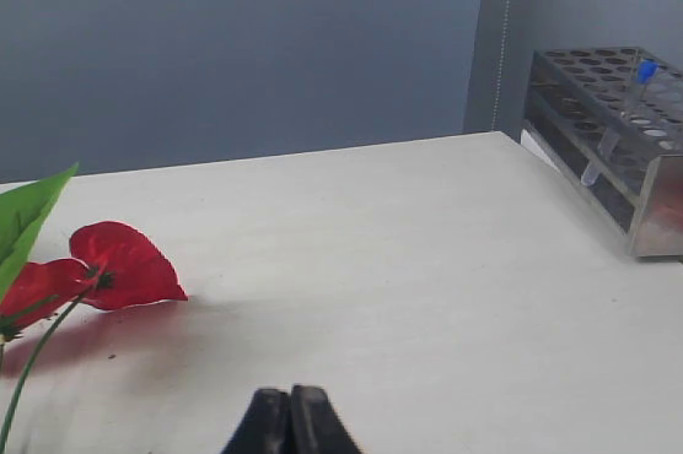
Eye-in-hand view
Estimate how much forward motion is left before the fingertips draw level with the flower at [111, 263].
27.0 cm

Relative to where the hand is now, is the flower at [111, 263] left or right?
left

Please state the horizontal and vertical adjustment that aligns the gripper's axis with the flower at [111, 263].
left: 11.4 cm, down: 6.1 cm

